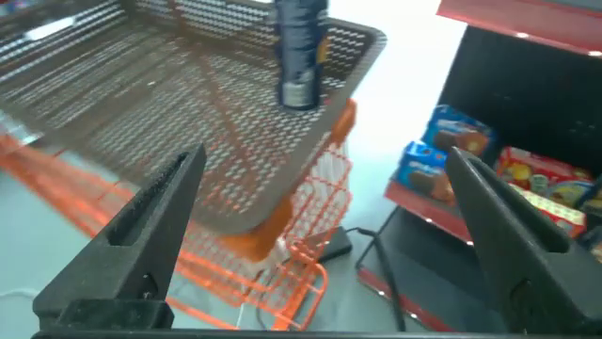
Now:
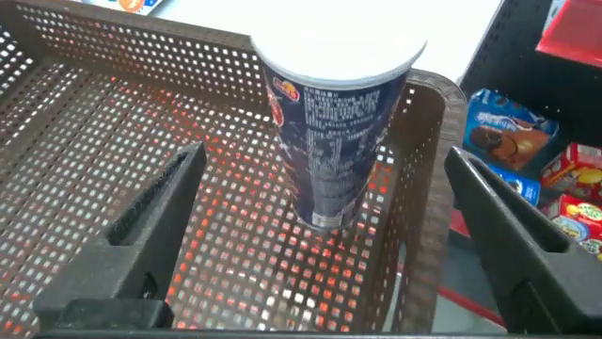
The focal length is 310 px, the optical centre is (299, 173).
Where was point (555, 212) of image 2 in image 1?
hidden
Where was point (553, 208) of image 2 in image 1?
hidden
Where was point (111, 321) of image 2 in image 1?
on the gripper
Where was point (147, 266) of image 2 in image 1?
on the gripper
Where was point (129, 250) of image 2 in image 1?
on the gripper
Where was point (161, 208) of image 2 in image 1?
on the gripper
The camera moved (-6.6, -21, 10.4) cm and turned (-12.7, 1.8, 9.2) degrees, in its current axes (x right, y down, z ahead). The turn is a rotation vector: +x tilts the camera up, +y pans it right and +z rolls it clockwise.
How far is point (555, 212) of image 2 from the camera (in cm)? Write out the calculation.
Match in image 1: hidden, so can't triangulate
Depth ≈ 46.8 cm
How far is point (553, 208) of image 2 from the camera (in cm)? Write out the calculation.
Match in image 1: hidden, so can't triangulate
Depth ≈ 47.6 cm
